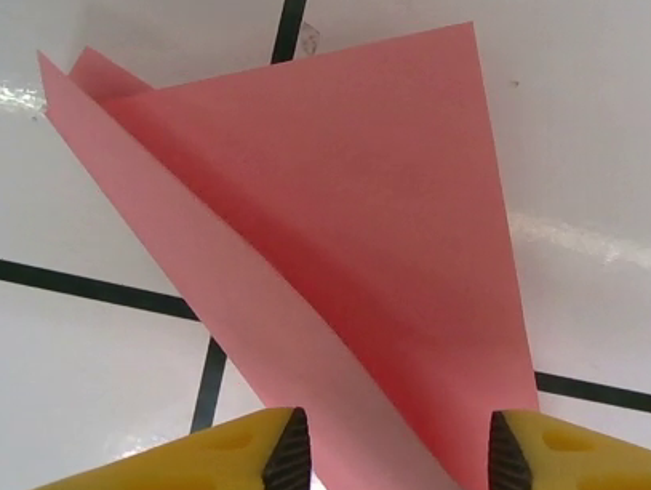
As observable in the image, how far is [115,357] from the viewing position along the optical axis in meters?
0.130

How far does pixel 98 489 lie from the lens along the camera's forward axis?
0.072 meters

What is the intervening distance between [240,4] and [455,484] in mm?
109

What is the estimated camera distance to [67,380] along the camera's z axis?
130mm

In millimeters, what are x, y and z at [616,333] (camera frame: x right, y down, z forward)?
(61, 19, 128)

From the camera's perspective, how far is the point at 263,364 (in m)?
0.138

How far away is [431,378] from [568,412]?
30 millimetres

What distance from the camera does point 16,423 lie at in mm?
132

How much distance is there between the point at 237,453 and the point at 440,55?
80 mm

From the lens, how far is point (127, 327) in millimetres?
129

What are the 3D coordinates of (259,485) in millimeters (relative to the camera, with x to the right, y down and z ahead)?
(-7, 26, 72)

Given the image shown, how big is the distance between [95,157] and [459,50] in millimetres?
72

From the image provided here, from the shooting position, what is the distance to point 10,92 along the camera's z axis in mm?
121

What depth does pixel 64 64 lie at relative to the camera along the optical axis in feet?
0.393

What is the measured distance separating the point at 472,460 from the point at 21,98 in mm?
116

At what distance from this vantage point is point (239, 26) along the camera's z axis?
11.8 centimetres

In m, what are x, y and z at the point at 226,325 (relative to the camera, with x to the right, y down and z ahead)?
(-0.020, 0.016, 0.133)

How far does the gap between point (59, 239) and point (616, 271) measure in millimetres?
110
